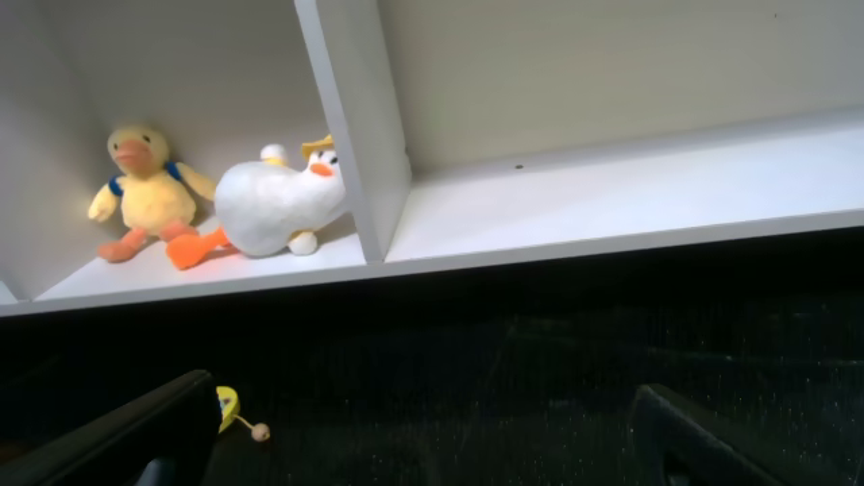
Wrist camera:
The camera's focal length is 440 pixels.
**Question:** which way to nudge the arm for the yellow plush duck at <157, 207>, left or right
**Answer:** left

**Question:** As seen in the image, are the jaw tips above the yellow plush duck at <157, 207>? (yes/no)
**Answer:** no

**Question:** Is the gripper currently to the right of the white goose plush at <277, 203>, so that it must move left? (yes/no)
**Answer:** yes

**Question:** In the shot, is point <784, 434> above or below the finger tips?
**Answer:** below

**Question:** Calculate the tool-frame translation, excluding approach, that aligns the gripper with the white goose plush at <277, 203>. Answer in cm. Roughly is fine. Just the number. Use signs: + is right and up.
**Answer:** -12, -6

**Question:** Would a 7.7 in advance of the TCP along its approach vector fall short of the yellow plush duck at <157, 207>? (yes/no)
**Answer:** yes

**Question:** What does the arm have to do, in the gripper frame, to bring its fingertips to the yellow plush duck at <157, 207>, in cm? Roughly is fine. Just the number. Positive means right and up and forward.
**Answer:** -27, -9, 31

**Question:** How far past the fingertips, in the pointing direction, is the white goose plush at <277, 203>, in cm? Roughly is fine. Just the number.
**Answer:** 24

